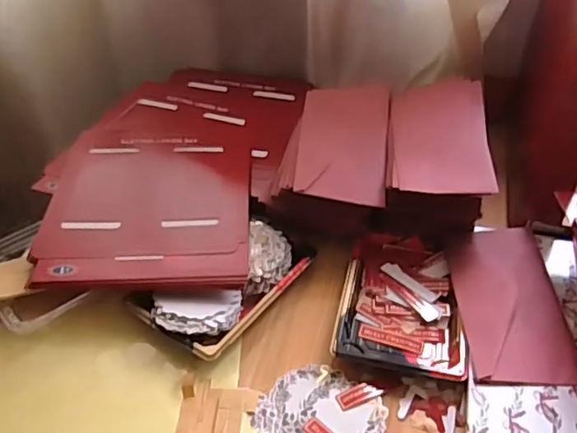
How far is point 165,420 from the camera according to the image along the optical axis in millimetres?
454

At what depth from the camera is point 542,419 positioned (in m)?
0.427

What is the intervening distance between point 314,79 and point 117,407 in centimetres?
51.9

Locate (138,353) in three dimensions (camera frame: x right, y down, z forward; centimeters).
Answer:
(-13.5, 12.3, 51.0)

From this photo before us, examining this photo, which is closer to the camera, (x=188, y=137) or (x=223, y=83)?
(x=188, y=137)

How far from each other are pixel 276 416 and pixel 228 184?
262 mm

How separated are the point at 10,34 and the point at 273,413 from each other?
657mm

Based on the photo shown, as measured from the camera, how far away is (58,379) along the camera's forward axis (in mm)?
489

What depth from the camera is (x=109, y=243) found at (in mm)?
552

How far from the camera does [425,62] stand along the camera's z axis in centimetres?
72.0

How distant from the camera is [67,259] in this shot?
20.89 inches

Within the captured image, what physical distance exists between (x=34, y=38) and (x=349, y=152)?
523mm

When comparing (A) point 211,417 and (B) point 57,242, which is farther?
(B) point 57,242

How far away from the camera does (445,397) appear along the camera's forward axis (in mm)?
465

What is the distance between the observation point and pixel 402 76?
2.437 feet

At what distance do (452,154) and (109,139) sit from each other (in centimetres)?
40.4

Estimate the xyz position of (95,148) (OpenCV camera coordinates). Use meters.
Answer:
(-0.229, -0.081, 0.674)

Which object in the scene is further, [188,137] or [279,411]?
[188,137]

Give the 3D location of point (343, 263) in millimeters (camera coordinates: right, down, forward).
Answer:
(56, 48, 579)

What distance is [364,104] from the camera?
2.130 ft

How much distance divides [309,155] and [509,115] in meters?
0.306

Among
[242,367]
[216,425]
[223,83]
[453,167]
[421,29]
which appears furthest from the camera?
[223,83]

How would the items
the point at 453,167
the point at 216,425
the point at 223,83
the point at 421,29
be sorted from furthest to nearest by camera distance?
the point at 223,83
the point at 421,29
the point at 453,167
the point at 216,425
